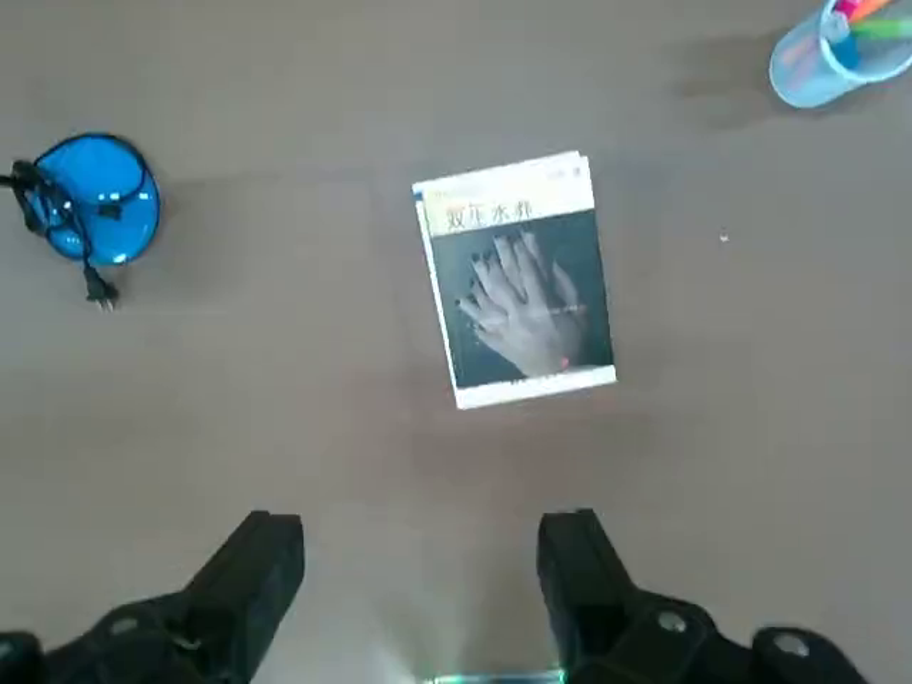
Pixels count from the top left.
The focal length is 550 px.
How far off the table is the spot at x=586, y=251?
2.2 inches.

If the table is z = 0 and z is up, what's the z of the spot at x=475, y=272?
1.9 inches.

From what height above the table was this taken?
24.3 inches.

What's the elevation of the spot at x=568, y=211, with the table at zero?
2.3 inches.

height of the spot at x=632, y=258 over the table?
0.0 inches.

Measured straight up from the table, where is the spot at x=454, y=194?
2.0 inches.

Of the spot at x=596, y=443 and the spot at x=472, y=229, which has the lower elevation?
The spot at x=596, y=443.

